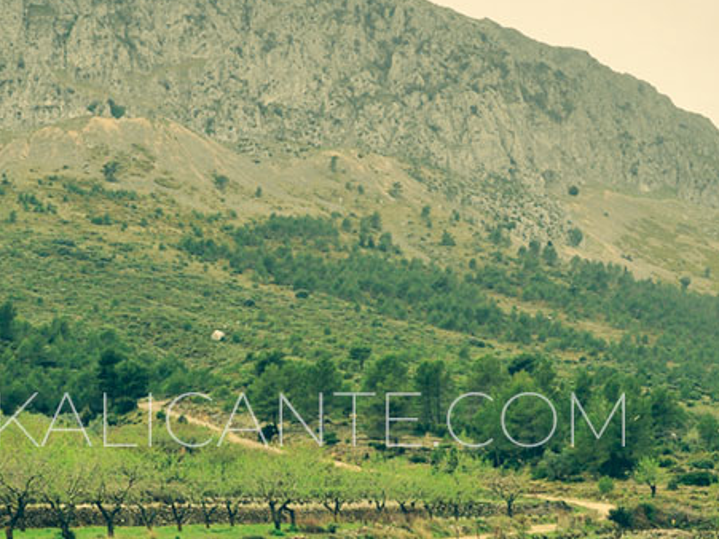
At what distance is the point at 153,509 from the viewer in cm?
4832

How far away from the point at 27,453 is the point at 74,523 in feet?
21.2

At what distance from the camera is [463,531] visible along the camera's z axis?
58.7m

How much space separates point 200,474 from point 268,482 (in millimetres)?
5892

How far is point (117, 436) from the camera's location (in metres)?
78.1

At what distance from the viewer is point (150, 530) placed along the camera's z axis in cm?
4339

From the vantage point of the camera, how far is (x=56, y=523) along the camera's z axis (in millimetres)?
44243

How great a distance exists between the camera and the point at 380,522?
5690 centimetres

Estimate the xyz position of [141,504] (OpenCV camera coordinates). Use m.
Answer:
(-13.43, 14.54, 48.90)

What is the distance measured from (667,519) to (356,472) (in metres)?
26.9

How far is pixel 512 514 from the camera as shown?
224ft

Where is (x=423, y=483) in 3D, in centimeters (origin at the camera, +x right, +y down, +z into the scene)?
(563, 1934, 7198)

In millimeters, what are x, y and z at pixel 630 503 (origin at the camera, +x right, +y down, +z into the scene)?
(24629, 21496, 73902)

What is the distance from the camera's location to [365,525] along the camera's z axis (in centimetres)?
5443

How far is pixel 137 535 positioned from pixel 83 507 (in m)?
6.98

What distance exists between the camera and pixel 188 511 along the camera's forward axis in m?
50.7
